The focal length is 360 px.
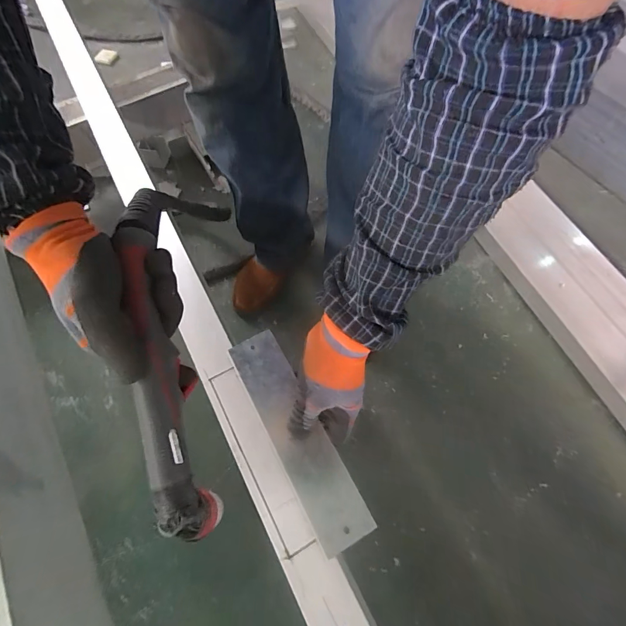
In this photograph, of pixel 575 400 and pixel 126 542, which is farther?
pixel 575 400

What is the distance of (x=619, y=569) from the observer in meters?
0.598

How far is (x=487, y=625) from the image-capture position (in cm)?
58.0

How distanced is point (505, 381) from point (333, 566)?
0.567 m

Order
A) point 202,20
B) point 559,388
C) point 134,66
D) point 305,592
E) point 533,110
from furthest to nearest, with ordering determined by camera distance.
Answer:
point 134,66 > point 559,388 > point 202,20 > point 305,592 > point 533,110

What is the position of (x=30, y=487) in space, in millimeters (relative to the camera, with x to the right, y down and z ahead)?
(-348, 214, 438)

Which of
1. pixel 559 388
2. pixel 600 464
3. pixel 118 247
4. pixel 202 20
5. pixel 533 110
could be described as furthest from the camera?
pixel 559 388

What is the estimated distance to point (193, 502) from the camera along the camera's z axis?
272 millimetres

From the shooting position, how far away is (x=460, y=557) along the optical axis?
2.075 feet

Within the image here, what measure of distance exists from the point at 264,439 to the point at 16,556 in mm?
281

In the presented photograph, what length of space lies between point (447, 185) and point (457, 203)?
0.015m

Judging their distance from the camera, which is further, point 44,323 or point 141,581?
point 44,323

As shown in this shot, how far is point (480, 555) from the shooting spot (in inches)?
24.66

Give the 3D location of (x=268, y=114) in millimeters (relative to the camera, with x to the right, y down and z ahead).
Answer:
(-70, -311, 559)

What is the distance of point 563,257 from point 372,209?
724 mm

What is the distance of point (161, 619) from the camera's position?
0.585 metres

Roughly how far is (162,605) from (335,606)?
0.426 meters

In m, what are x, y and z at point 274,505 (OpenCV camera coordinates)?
(-0.040, 0.200, 0.370)

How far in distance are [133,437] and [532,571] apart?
2.484 feet

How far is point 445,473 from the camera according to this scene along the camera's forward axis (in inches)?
26.82

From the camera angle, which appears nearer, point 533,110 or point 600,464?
point 533,110

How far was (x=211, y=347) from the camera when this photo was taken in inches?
17.23

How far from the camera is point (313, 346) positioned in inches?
14.33
